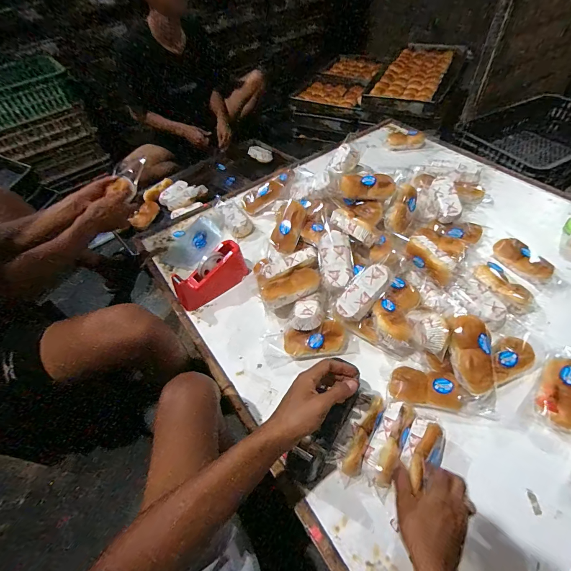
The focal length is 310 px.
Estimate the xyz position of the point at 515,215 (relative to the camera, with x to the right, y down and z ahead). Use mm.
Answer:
(700, -212, 951)

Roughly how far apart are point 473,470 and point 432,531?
0.23 m

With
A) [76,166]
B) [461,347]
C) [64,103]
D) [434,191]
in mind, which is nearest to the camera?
[461,347]

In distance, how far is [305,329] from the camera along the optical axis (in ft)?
2.26

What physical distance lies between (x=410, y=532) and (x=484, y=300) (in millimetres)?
515

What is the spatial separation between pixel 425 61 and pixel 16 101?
6.385 ft

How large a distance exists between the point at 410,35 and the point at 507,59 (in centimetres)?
113.5

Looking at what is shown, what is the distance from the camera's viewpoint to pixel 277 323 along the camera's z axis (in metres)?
0.77

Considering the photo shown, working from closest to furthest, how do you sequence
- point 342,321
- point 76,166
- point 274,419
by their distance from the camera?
point 274,419 < point 342,321 < point 76,166

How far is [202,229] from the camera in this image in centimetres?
101.4

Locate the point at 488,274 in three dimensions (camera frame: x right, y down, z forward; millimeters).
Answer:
(498, -26, 767)

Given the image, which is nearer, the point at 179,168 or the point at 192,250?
the point at 192,250

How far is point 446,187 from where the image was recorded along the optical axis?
0.89 m

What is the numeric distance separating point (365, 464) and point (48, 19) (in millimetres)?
2098

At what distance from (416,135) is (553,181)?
1.745ft

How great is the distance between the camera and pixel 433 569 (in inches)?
14.41

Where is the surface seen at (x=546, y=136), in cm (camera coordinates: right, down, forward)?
(115.0, -65.6, 137.7)

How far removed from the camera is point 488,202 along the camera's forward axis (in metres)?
0.99

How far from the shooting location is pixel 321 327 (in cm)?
70.6

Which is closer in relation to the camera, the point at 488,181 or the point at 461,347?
the point at 461,347

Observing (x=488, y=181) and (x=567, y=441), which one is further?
(x=488, y=181)

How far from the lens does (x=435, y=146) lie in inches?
48.02

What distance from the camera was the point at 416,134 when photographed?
4.065ft
